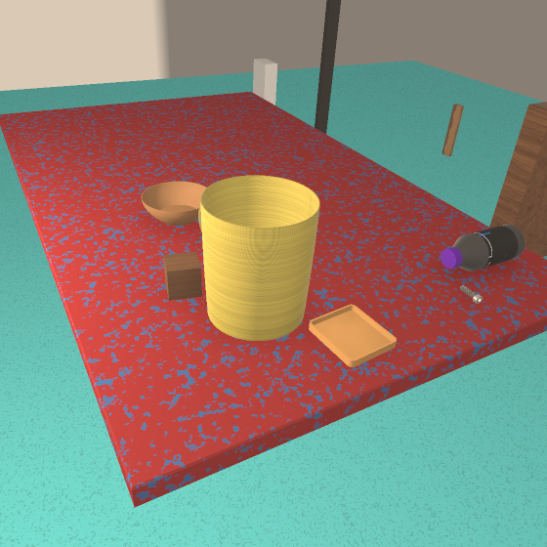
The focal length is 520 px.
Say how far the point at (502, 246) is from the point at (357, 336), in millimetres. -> about 292 mm
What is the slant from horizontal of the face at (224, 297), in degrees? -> about 88°
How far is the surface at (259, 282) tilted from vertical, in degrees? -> about 2°
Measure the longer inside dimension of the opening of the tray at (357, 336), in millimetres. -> about 80 mm
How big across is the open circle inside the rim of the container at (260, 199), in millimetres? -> about 135 mm
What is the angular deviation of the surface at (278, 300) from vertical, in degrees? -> about 2°
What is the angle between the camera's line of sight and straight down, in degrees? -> about 56°
